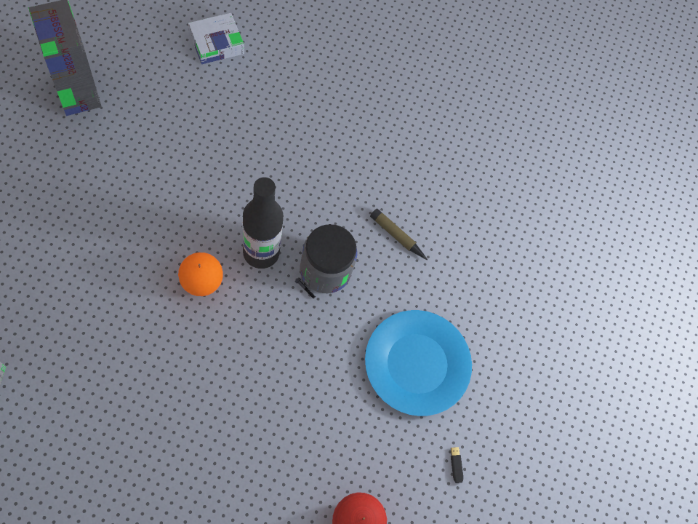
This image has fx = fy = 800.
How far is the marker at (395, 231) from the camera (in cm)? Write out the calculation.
Actual span ~ 12.2 cm
Endpoints: (372, 211), (427, 259)
Apparent span = sqrt((427 - 372)**2 + (259 - 211)**2) = 73 px
Distance = focal length * actual span / apparent span = 800 * 12.2 / 73 = 133.7 cm
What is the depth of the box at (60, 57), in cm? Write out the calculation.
Actual span ~ 6.0 cm
Endpoints: (46, 63), (84, 50)
Apparent span = sqrt((84 - 46)**2 + (63 - 50)**2) = 40 px
Distance = focal length * actual span / apparent span = 800 * 6.0 / 40 = 120.0 cm
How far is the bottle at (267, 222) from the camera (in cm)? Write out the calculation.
Actual span ~ 5.7 cm
Endpoints: (243, 222), (282, 222)
Apparent span = 282 - 243 = 39 px
Distance = focal length * actual span / apparent span = 800 * 5.7 / 39 = 116.9 cm
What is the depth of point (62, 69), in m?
1.247
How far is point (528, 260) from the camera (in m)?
1.362
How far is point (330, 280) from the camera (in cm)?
123.4
